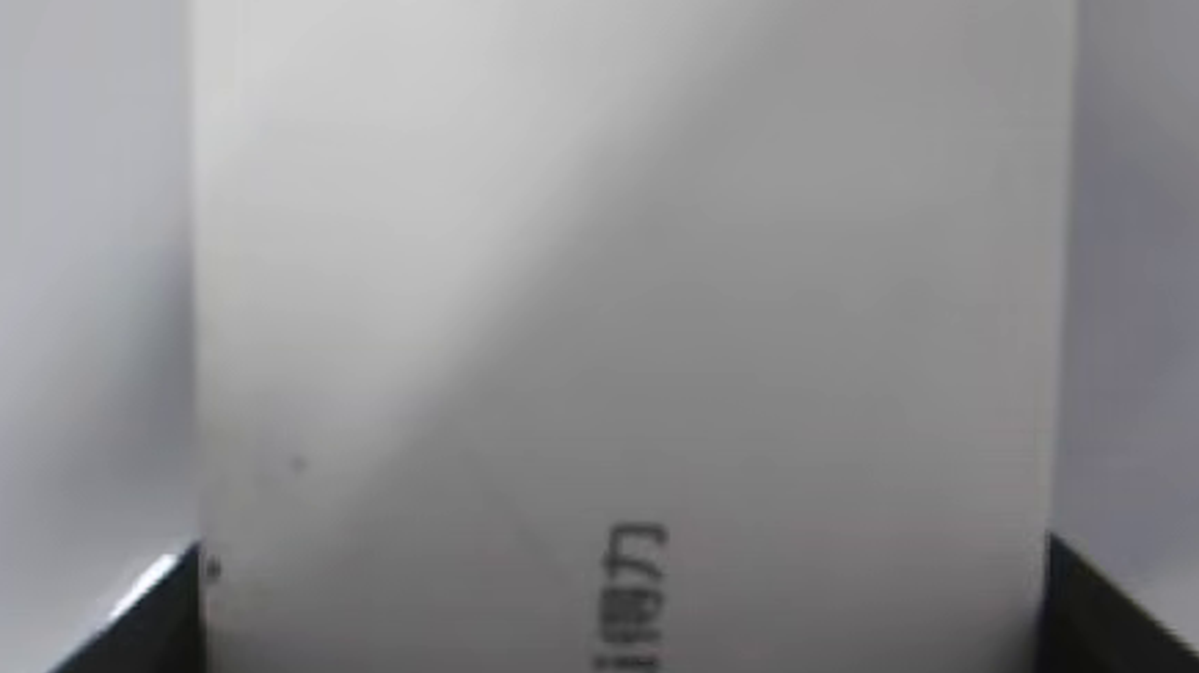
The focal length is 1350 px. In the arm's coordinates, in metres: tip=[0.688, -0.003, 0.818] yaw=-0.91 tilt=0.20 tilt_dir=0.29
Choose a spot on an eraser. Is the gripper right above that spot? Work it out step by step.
Eraser: at (627, 379)
Where the gripper would land: (618, 611)
Error right in the image ≈ -0.001 m
Error up in the image ≈ 0.028 m
Image right, in the arm's axes = (cos(yaw), sin(yaw)) = (cos(-0.91), sin(-0.91)) = (0.614, -0.790)
Image up, in the arm's axes = (-sin(yaw), cos(yaw)) = (0.790, 0.614)
Move = error right * image right + error up * image up = -0.001 * (0.614, -0.790) + 0.028 * (0.790, 0.614) = (0.022, 0.018) m
Goal = tip + move = (0.688, -0.003) + (0.022, 0.018) = (0.710, 0.015) m
Distance to move = sqrt(0.022^2 + 0.018^2) = 0.028 m
Lined up (within 0.02 m)? 0.028 >= 0.02, so no
